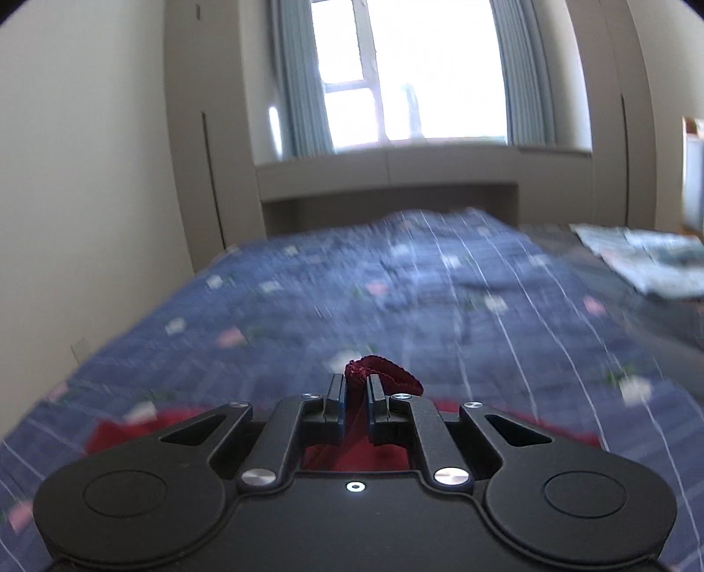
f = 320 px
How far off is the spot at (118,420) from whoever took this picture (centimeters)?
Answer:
33.3 cm
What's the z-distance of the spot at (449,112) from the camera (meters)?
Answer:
1.807 m
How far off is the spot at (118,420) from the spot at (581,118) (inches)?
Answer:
83.9 in
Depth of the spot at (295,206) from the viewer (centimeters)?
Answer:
199.9 cm
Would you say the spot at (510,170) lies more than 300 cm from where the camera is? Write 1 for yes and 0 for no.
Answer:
0
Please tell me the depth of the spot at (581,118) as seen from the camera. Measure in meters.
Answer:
1.263 m
